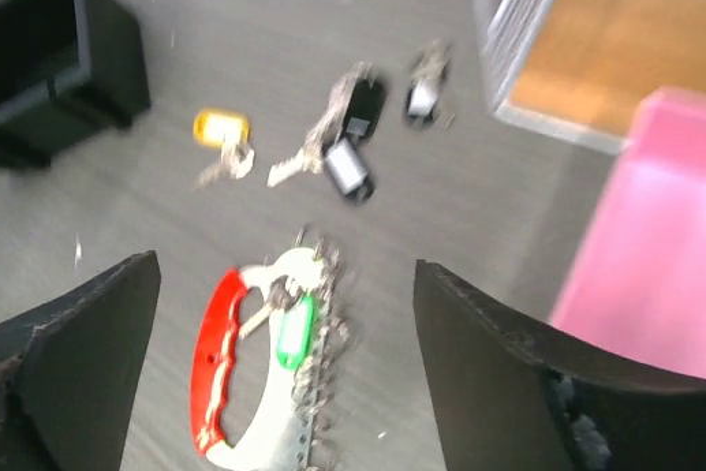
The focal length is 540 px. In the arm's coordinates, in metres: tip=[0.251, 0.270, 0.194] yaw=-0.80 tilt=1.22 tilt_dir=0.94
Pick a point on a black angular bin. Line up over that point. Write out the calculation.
Black angular bin: pixel (52, 59)
Where the gripper would land: (421, 329)
Error right in the image ≈ -0.313 m
Error up in the image ≈ 0.250 m
Image right, in the arm's axes = (cos(yaw), sin(yaw)) = (cos(-0.80), sin(-0.80)) = (0.697, -0.717)
Image up, in the arm's axes = (-sin(yaw), cos(yaw)) = (0.717, 0.697)
Move = error right * image right + error up * image up = -0.313 * (0.697, -0.717) + 0.250 * (0.717, 0.697) = (-0.039, 0.399) m
New position = tip + move = (0.251, 0.270) + (-0.039, 0.399) = (0.212, 0.669) m
Length of the move = sqrt((-0.039)^2 + 0.399^2) = 0.401 m
Lined up to begin with (within 0.02 m)? 0.401 >= 0.02, so no
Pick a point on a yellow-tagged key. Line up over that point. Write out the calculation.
Yellow-tagged key: pixel (216, 127)
Where the gripper would land: (421, 329)
Error right in the image ≈ -0.137 m
Error up in the image ≈ 0.148 m
Image right, in the arm's axes = (cos(yaw), sin(yaw)) = (cos(-0.80), sin(-0.80)) = (0.697, -0.717)
Image up, in the arm's axes = (-sin(yaw), cos(yaw)) = (0.717, 0.697)
Move = error right * image right + error up * image up = -0.137 * (0.697, -0.717) + 0.148 * (0.717, 0.697) = (0.011, 0.201) m
New position = tip + move = (0.251, 0.270) + (0.011, 0.201) = (0.262, 0.471) m
Length of the move = sqrt(0.011^2 + 0.201^2) = 0.201 m
Lined up to begin with (within 0.02 m)? 0.201 >= 0.02, so no
